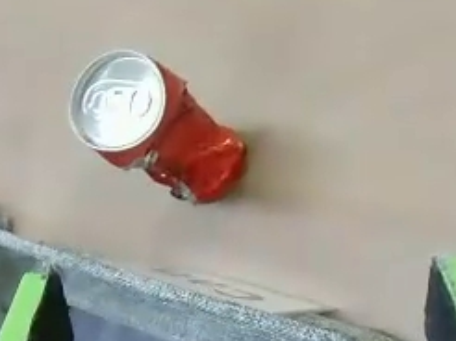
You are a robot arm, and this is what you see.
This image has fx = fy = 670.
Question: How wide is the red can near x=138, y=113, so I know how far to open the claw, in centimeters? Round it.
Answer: About 5 cm

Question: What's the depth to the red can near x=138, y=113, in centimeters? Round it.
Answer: About 32 cm

